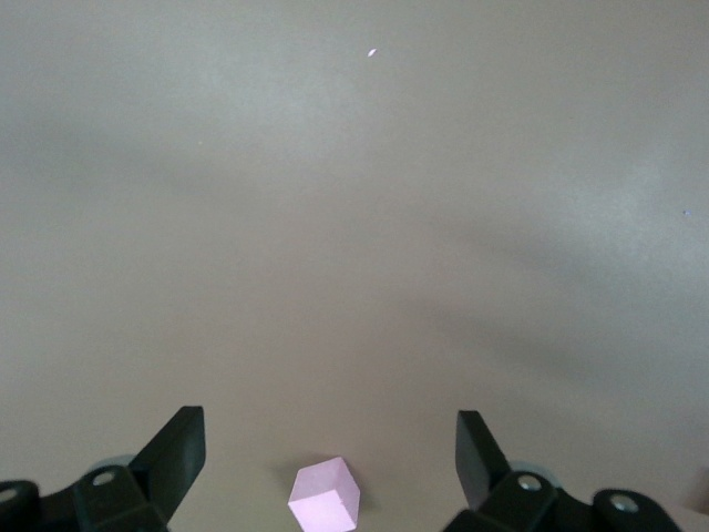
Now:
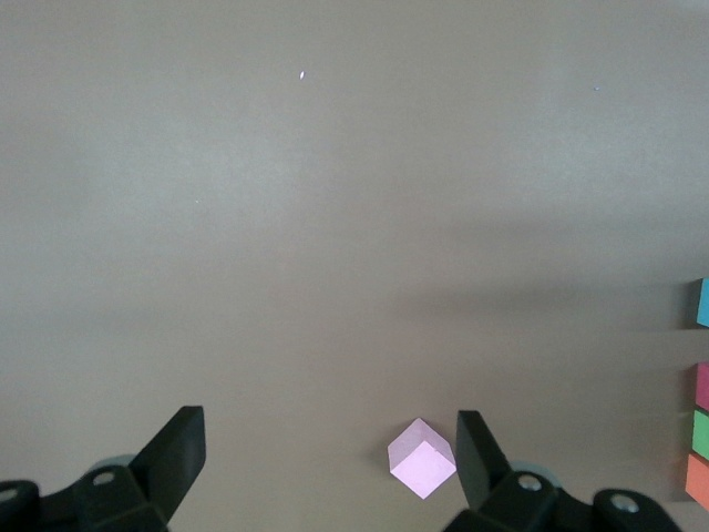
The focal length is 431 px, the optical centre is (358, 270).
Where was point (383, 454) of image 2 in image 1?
[292, 475]
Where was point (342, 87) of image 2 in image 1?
[411, 85]
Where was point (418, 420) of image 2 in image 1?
[339, 459]
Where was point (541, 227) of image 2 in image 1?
[553, 329]
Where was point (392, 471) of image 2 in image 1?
[291, 503]
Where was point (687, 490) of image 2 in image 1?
out of view
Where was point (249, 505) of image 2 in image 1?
hidden
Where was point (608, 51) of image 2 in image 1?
out of view
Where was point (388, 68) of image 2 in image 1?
[471, 86]
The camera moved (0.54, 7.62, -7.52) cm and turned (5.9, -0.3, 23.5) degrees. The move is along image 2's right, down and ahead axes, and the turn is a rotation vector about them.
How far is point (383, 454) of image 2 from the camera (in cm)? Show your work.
Same point in image 1: (292, 475)
Lens distortion: small
Without the rotation = (292, 475) rotated by (-5.9, 0.3, -23.5) degrees = (392, 541)
Shift in y = 541 - 454 = 87 px
Pixels from centre = 541 - 270 = 271 px
Depth = (focal length * move down - pixels from centre * move ahead) / shift = (431 * 7.62 - 271 * (-7.52)) / 87 = (3284.22 - (-2037.92)) / 87 = 5322.14 / 87 = 61.2 cm
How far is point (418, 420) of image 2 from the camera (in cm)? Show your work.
Same point in image 1: (339, 459)
Lens distortion: small
Without the rotation = (339, 459) rotated by (-5.9, 0.3, -23.5) degrees = (431, 504)
Shift in y = 504 - 420 = 84 px
Pixels from centre = 504 - 270 = 234 px
Depth = (focal length * move down - pixels from centre * move ahead) / shift = (431 * 7.62 - 234 * (-7.52)) / 84 = (3284.22 - (-1759.68)) / 84 = 5043.9 / 84 = 60.0 cm
